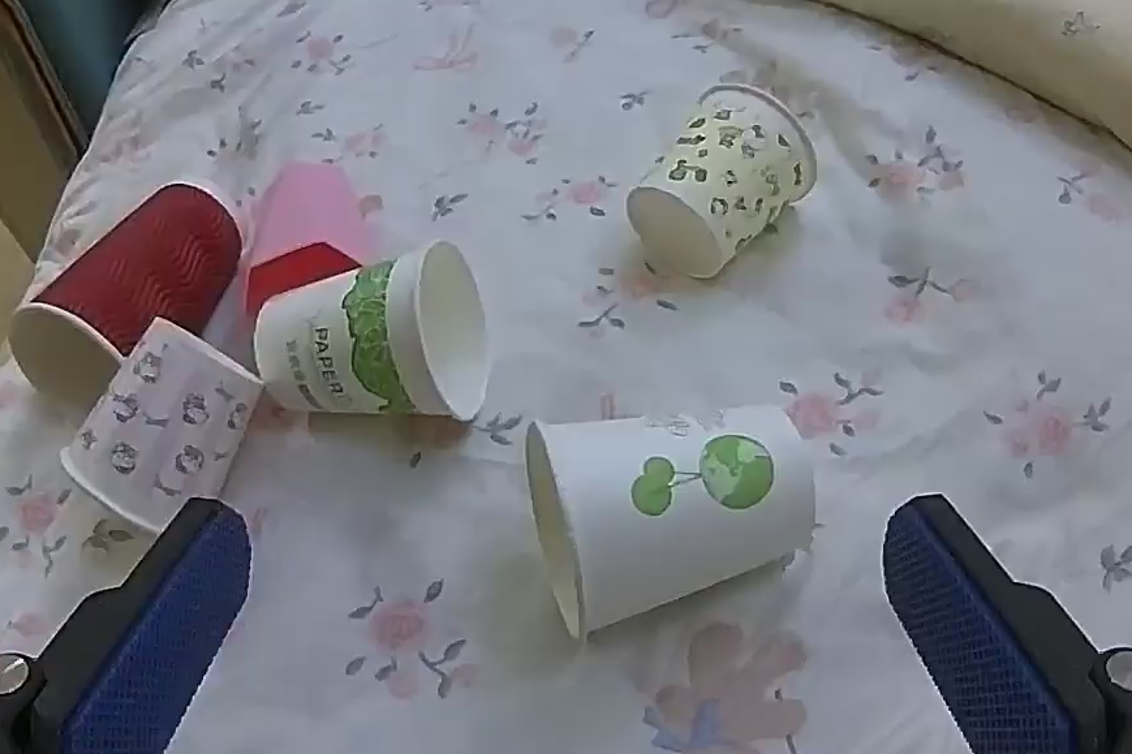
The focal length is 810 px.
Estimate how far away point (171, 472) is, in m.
0.269
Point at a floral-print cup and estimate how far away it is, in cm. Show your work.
Location: (739, 163)
Opposite edges: (646, 252), (788, 110)
Span in the image = sqrt((788 - 646)^2 + (252 - 110)^2) = 201 px
Physical span ≈ 9.3 cm
Depth = focal length * physical span / span in the image = 810 * 9.3 / 201 = 37.5 cm
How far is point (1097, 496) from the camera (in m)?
0.245
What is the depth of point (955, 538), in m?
0.096
